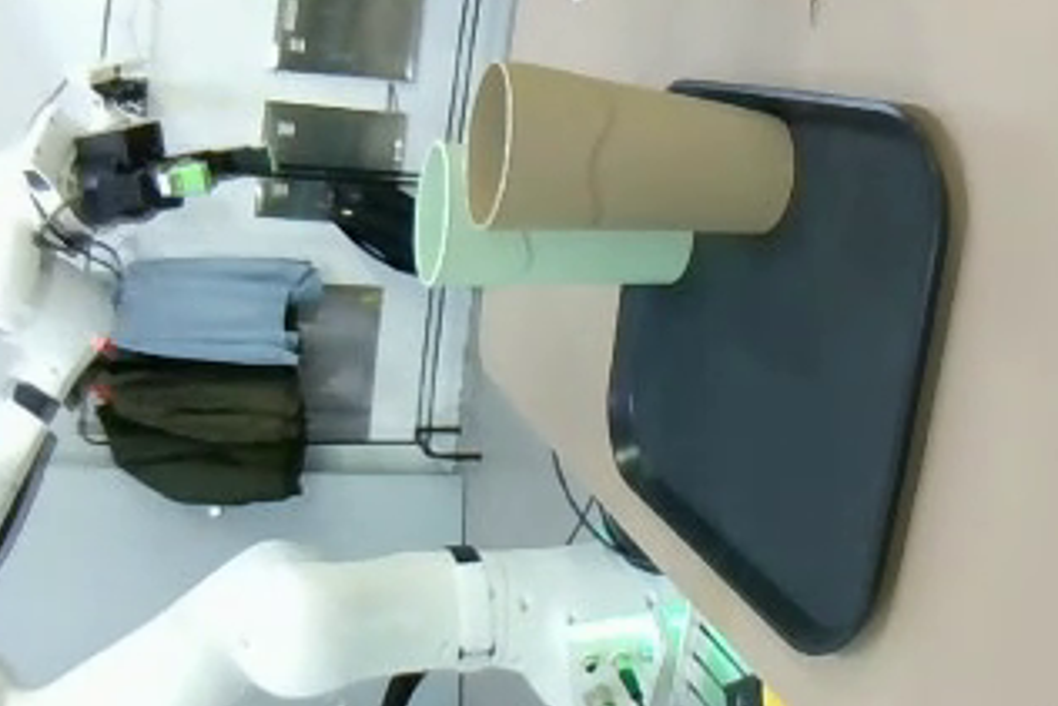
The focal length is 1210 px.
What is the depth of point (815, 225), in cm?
59.9
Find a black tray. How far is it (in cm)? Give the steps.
Location: (765, 386)
Opposite edges: (730, 583), (816, 96)
Size in pixels = sqrt((816 - 730)^2 + (583 - 96)^2) = 495 px
Actual size ≈ 26.4 cm
Distance = focal length * actual size / size in pixels = 1210 * 26.4 / 495 = 64.5 cm
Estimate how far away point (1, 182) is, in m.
0.926
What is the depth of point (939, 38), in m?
0.505
